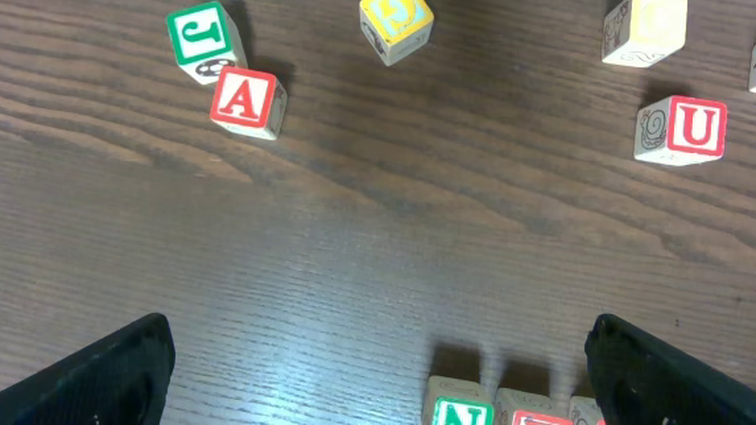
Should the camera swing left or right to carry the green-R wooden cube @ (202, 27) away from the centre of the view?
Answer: Right.
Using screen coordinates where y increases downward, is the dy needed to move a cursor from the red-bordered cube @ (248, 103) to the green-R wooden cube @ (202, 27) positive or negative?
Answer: Negative.
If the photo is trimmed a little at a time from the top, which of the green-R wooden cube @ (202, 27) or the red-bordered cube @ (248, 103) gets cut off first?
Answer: The green-R wooden cube.
